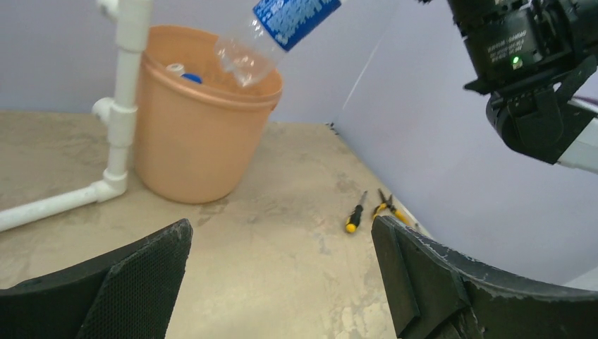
Coming at the bottle at pixel (256,44) from the side nearest the gripper: is that from the right or left in the image? right
Suppose the image is cut in two down the middle and only the left piece is saved. Is the part of the bin at pixel (202,120) in the saved piece? yes
Which edge of the bottle at pixel (256,44), right or left as the camera sees it, should a person grab to hold it at the end farthest from the gripper? left
